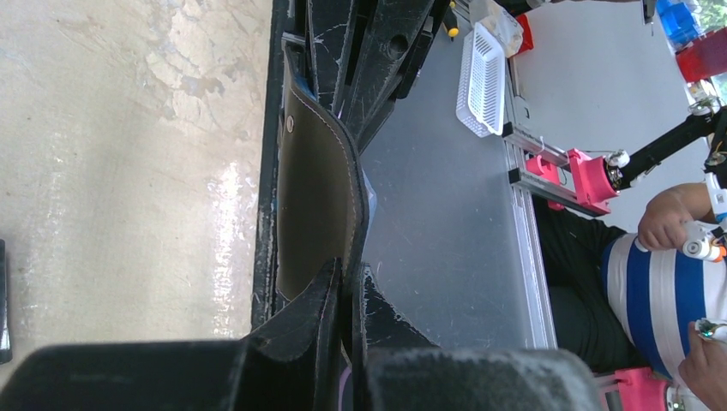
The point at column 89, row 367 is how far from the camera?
3.2 centimeters

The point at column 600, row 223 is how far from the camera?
103.7 centimeters

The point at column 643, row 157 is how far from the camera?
86.5 centimeters

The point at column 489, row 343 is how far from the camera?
59.3 centimeters

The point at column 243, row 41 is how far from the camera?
46.9 centimeters

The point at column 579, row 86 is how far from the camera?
235.2 centimeters

